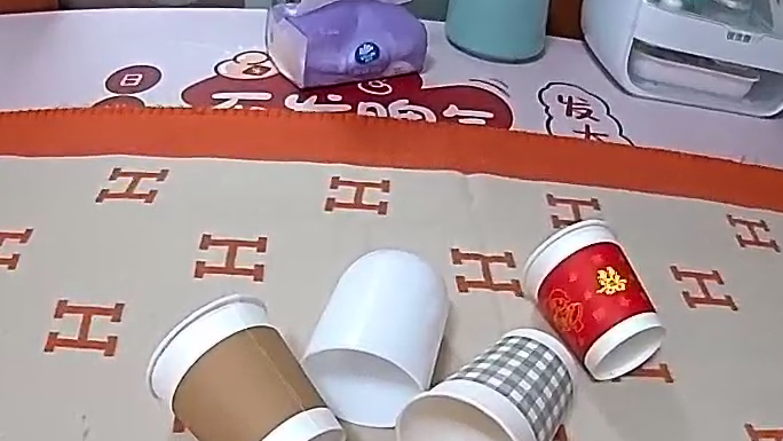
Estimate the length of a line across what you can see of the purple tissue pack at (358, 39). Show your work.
Physical size ≈ 15.7 cm
Edge pixels: (267, 49), (427, 33)
Apparent size = √((427 − 267)² + (49 − 33)²) = 161 px
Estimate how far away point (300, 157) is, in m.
0.554
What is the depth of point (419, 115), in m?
0.620
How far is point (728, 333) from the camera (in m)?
0.450
